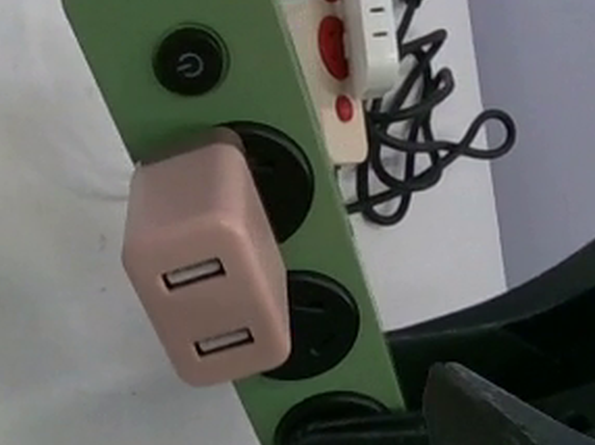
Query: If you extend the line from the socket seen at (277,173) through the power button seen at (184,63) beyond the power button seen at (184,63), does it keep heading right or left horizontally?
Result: left
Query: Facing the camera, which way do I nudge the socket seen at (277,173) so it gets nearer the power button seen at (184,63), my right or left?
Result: right
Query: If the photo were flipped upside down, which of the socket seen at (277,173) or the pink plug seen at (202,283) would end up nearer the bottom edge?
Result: the socket
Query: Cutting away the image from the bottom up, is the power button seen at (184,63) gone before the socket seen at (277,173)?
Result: no
